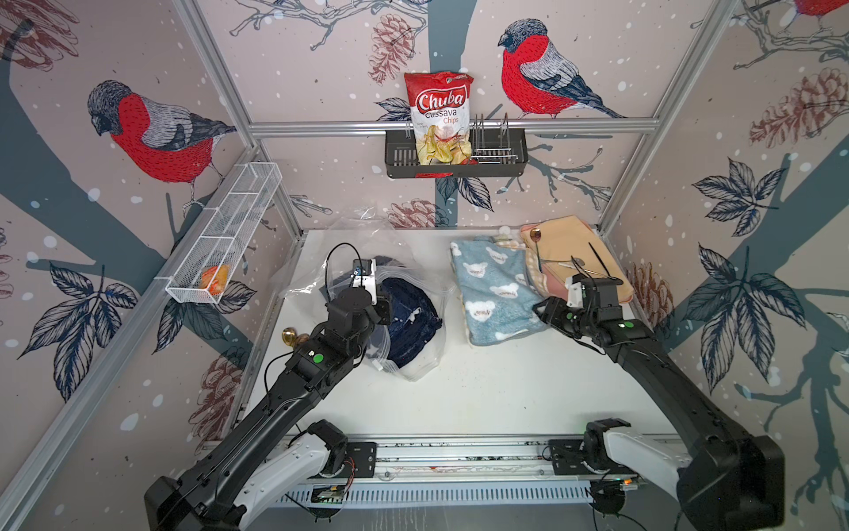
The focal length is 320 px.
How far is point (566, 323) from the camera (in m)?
0.722
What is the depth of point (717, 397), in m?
0.786
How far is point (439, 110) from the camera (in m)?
0.832
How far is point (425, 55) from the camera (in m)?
0.840
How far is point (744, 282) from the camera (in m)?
0.714
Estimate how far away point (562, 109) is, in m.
0.953
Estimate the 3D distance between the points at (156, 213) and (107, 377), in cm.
33.9
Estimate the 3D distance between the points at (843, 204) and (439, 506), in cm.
93.3
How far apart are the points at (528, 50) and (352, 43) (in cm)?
45.2
